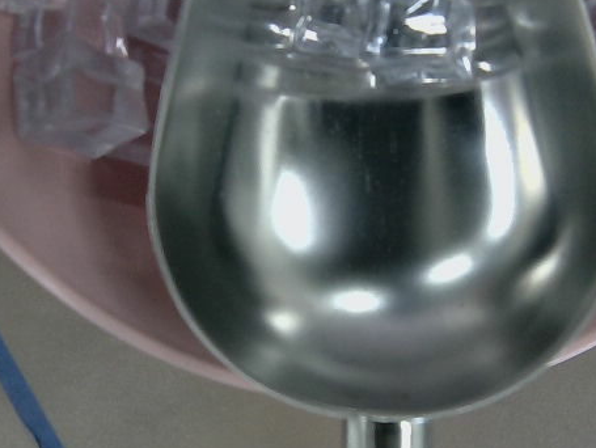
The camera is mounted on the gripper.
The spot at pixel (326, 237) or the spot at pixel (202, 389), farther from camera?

spot at pixel (202, 389)

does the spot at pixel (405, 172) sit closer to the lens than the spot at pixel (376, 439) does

no

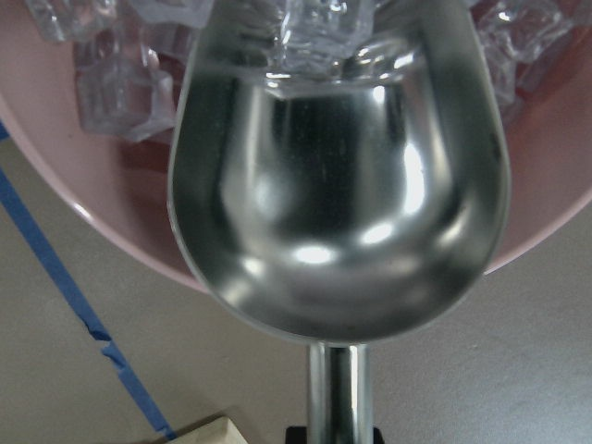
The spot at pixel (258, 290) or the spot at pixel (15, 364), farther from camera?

spot at pixel (15, 364)

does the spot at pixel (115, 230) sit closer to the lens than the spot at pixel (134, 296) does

yes

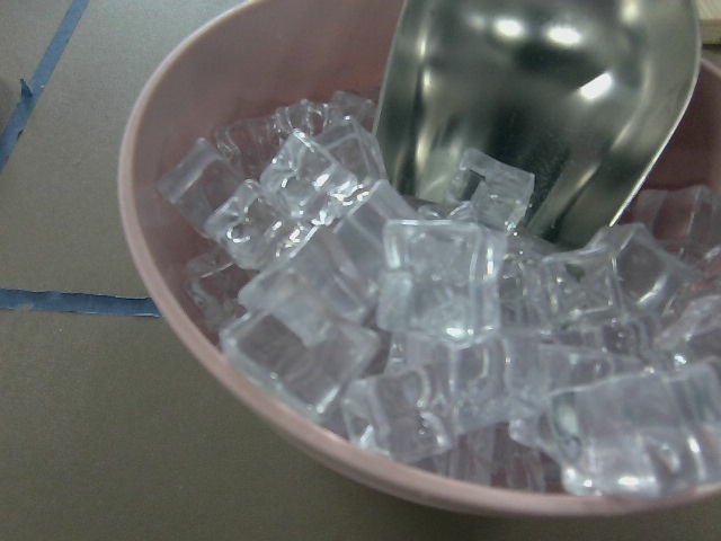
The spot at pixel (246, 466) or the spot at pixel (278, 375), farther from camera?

spot at pixel (246, 466)

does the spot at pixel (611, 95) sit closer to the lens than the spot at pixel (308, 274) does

no

